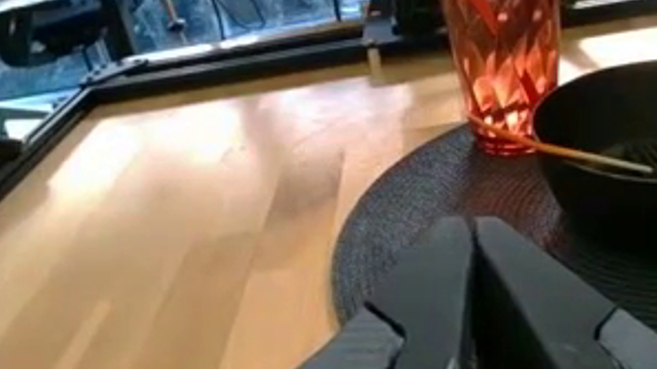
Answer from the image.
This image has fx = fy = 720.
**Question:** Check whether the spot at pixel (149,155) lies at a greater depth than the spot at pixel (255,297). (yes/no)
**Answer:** yes

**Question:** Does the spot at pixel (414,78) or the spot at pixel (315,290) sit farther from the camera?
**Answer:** The spot at pixel (414,78) is farther.

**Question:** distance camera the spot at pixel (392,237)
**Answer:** About 44.5 cm.

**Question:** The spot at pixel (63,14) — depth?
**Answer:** Its depth is about 231.7 cm.

